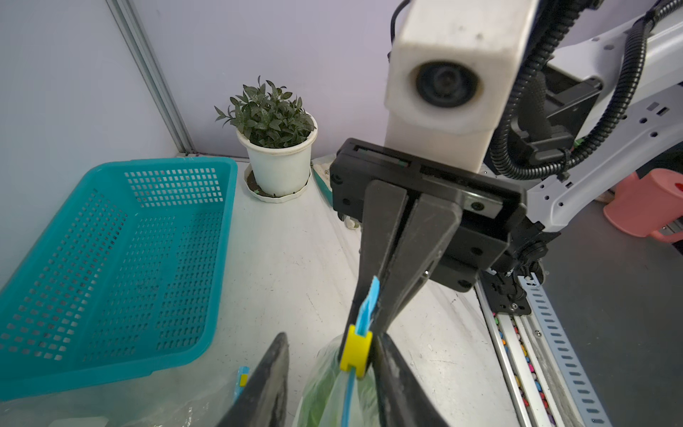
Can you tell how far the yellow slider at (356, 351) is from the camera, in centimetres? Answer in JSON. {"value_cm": 9.3}
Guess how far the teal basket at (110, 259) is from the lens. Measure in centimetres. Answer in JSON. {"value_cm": 43.6}
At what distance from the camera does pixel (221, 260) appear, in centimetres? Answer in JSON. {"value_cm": 35.9}
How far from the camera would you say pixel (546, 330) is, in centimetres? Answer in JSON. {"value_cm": 43.0}
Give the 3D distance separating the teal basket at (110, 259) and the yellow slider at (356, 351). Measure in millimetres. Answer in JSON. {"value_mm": 544}
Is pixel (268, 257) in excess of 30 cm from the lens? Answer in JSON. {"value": true}
